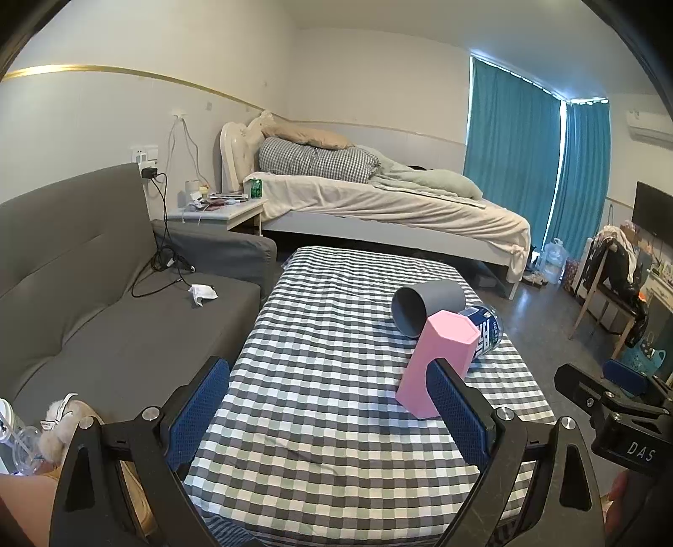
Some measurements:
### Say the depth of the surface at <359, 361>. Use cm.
29.8 cm

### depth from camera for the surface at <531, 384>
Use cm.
25.4 cm

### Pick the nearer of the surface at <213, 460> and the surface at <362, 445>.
the surface at <213, 460>

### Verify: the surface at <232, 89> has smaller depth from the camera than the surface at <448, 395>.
no

